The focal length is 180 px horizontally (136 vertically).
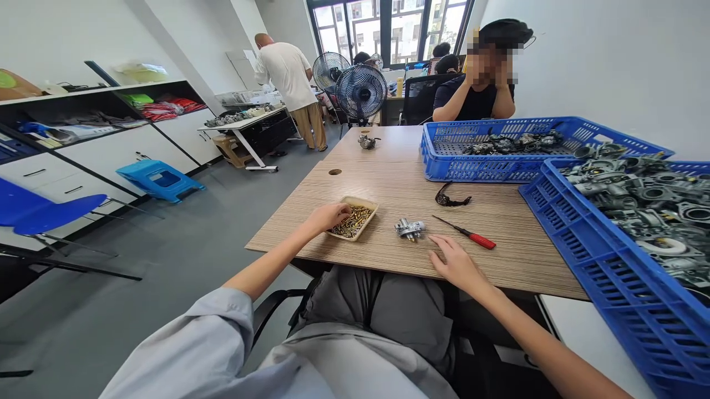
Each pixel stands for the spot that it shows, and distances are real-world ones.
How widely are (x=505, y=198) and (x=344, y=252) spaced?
0.549m

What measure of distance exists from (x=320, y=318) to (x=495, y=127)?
1139 mm

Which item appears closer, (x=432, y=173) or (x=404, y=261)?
(x=404, y=261)

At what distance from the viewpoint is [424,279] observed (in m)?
0.568

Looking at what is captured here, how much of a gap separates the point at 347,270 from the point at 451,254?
351 millimetres

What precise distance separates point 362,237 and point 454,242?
0.224 meters

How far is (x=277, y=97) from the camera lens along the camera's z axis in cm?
225.7

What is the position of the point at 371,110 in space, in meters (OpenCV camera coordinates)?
(0.108, -1.041, 1.560)

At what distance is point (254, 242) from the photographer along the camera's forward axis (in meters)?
0.511

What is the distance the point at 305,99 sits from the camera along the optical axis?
6.120ft

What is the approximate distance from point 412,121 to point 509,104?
38.02 inches

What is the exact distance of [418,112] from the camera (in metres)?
1.755

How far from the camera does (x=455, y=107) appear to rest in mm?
986

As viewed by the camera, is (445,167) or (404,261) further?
(445,167)

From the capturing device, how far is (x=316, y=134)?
2.393 meters

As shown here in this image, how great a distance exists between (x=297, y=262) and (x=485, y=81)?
1.584m

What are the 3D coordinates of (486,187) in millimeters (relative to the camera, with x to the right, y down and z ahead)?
(458, -52, 630)

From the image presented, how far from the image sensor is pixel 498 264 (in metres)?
0.396

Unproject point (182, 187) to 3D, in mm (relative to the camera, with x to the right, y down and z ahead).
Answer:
(-2086, -173, 2065)

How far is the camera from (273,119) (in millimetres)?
2632
